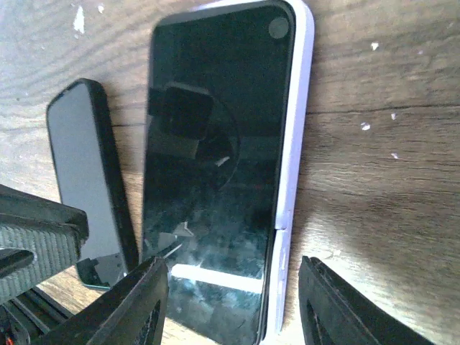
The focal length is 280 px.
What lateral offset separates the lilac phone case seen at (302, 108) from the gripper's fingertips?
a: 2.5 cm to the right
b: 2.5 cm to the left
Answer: a
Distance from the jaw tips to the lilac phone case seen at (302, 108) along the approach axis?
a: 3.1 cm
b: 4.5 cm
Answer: a
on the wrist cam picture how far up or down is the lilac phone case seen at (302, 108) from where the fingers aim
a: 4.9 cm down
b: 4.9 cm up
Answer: b
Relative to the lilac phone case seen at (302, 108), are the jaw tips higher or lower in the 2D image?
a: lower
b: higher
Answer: a
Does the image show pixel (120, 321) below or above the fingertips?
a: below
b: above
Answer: a
